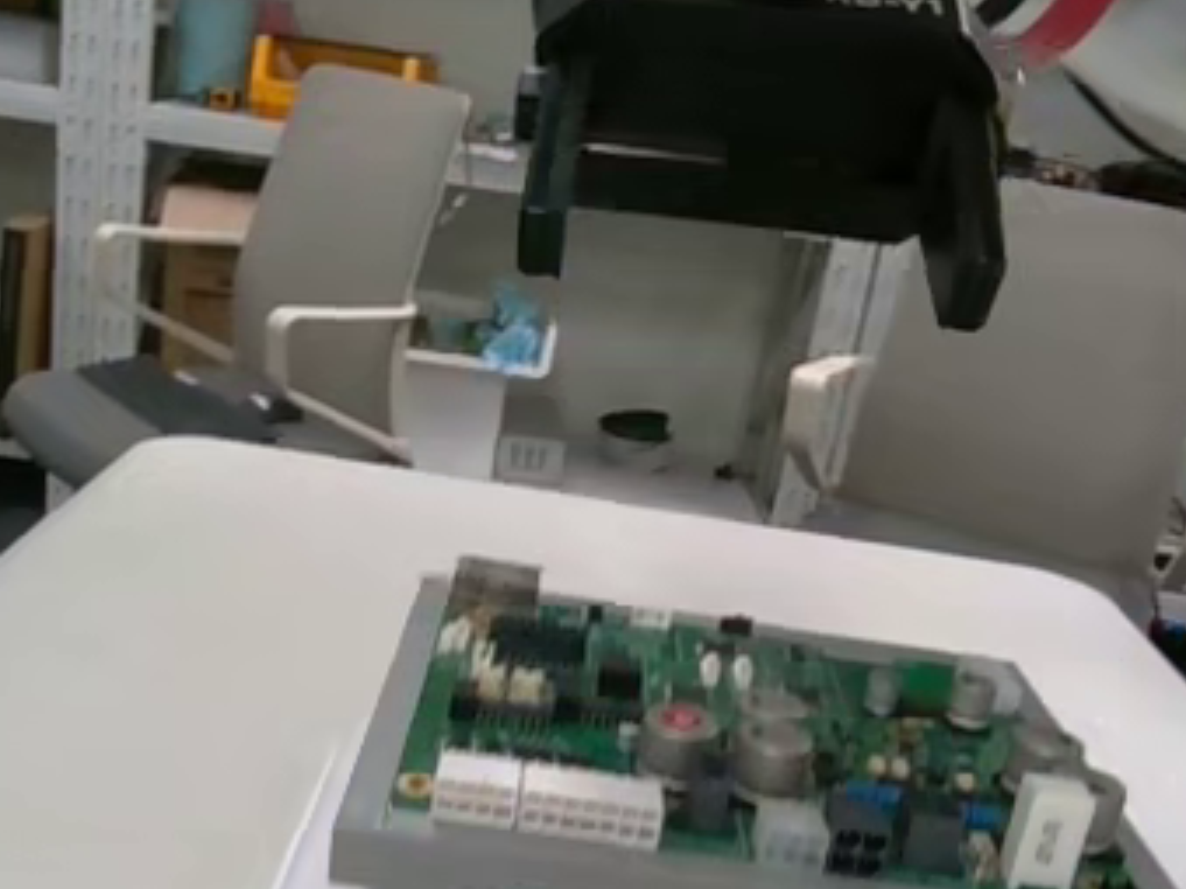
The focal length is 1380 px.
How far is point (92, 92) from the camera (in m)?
2.651
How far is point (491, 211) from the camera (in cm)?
291.9
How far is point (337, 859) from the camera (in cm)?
29.8
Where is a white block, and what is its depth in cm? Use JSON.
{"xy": [1047, 834], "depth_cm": 30.6}
